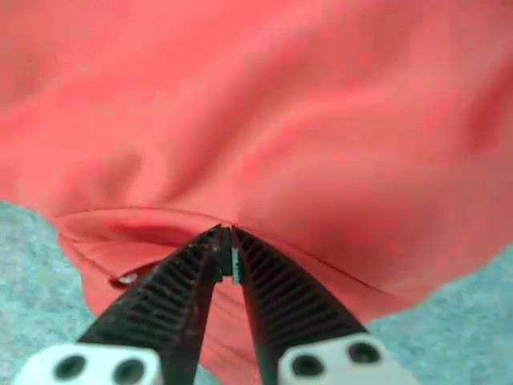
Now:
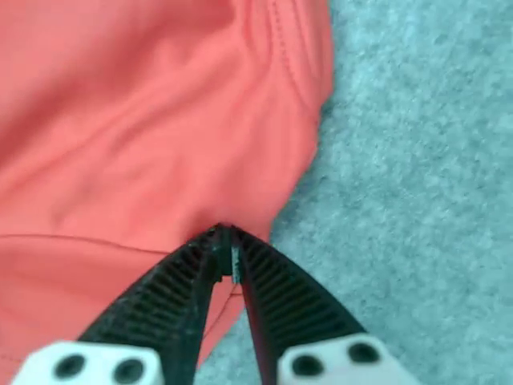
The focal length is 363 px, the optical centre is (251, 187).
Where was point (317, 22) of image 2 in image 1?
out of view
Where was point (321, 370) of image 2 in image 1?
on the gripper
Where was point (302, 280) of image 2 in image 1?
on the gripper
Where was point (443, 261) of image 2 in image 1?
out of view
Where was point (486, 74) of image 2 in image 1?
out of view
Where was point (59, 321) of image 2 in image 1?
hidden
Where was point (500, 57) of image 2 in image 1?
out of view
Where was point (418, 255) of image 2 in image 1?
out of view
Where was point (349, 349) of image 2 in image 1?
on the gripper
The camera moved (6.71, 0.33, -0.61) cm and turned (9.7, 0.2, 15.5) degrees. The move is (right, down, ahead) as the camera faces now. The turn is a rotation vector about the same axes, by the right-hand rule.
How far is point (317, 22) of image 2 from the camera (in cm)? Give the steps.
Same point in image 1: out of view, so can't triangulate
Depth by eye ≈ 12.4 cm
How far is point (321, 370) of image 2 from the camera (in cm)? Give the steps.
Same point in image 1: it moves with the camera, so can't triangulate
Depth by eye ≈ 7.3 cm
